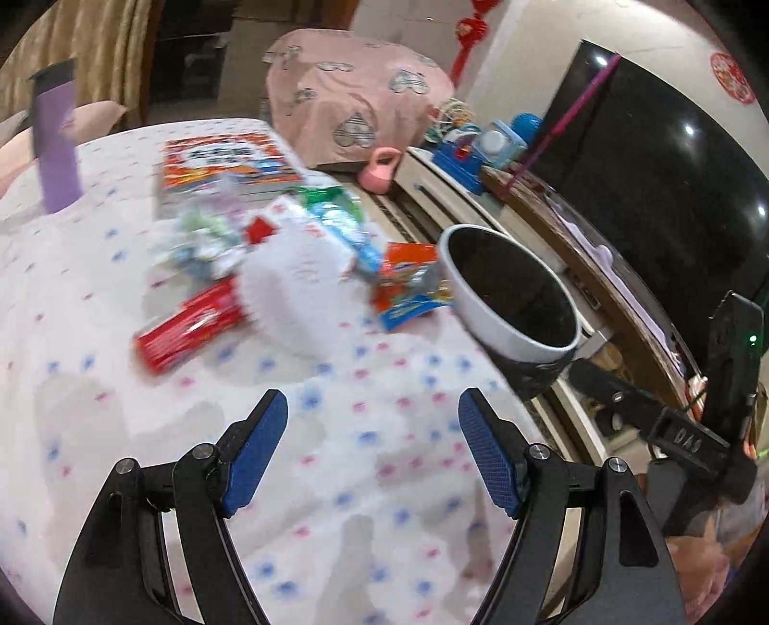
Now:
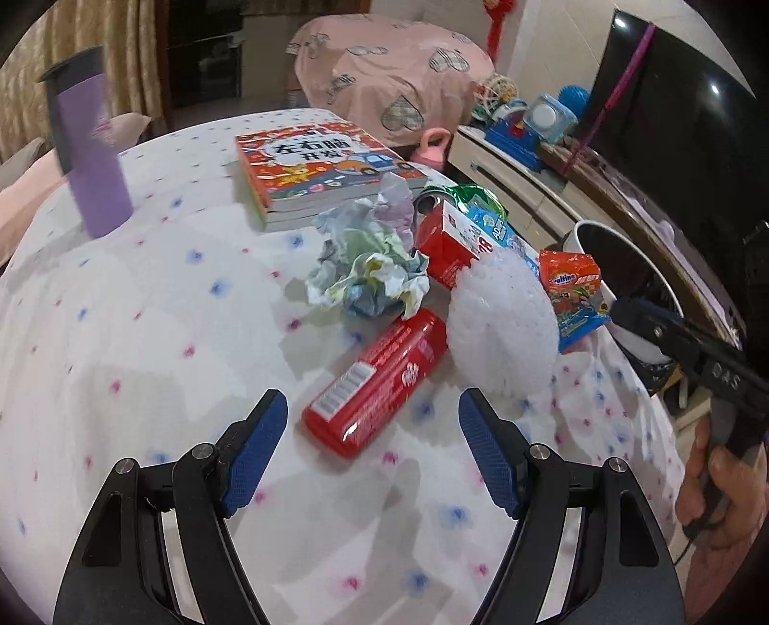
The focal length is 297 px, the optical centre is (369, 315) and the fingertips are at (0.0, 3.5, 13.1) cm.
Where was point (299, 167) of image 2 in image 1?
[200, 169]
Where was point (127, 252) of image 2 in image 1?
[68, 227]
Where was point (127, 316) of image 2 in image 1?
[55, 272]
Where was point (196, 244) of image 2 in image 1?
[114, 225]
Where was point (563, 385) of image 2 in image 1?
[378, 360]
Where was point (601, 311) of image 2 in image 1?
[439, 298]
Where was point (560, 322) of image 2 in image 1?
[389, 306]
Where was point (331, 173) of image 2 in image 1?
[223, 175]
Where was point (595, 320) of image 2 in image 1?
[429, 305]
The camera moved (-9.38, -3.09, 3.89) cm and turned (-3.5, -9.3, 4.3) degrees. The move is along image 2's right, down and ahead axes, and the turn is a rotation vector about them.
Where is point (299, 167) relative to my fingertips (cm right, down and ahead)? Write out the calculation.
In image 1: (200, 169)
Lens distortion: too large to triangulate
Depth by eye ≈ 24.2 cm
Right of the camera ≈ -6.4 cm
Down from the camera ≈ -13.5 cm
Offset = (right, down, depth) - fingertips = (-6.4, -13.5, 24.2) - (0.0, 3.5, 13.1) = (-6.4, -17.0, 11.1) cm
Between the fingers? no
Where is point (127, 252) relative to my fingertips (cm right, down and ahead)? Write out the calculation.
In image 1: (68, 227)
Lens distortion: too large to triangulate
Depth by eye ≈ 19.1 cm
Right of the camera ≈ -21.1 cm
Down from the camera ≈ -5.5 cm
Offset = (right, down, depth) - fingertips = (-21.1, -5.5, 19.1) - (0.0, 3.5, 13.1) = (-21.1, -9.0, 6.0) cm
Between the fingers? no
